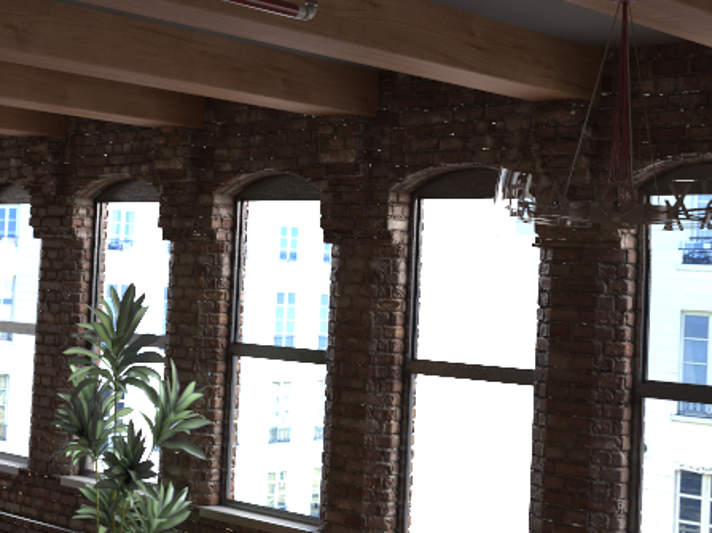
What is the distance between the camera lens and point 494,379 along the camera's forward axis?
7808mm

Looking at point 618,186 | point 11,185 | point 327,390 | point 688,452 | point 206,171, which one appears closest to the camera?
point 618,186

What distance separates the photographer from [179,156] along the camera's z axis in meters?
9.00

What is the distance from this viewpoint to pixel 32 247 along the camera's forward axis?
10.7 metres

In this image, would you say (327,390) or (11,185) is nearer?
(327,390)

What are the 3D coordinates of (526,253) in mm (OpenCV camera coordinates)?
(913, -72, 7743)

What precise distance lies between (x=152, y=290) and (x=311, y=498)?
2.01 metres

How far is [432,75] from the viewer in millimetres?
6530

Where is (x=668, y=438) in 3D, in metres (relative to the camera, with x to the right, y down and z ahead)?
(1.52, 0.84, 7.13)

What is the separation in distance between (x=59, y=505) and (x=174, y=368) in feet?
6.37

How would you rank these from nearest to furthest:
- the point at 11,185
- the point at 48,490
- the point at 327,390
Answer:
the point at 327,390, the point at 48,490, the point at 11,185

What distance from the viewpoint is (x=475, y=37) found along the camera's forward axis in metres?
6.41

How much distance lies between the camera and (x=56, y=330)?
33.2 feet

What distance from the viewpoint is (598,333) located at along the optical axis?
723cm

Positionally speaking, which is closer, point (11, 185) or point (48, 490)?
point (48, 490)

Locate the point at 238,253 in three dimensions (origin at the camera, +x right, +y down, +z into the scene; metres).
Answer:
(-0.77, -0.08, 9.18)

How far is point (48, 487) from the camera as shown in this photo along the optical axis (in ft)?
33.2

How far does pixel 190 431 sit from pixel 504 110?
309cm

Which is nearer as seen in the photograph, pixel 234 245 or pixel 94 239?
pixel 234 245

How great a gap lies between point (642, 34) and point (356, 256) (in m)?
2.28

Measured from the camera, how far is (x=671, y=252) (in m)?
7.19

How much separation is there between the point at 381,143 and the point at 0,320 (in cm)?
419

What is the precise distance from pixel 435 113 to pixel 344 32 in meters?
2.20
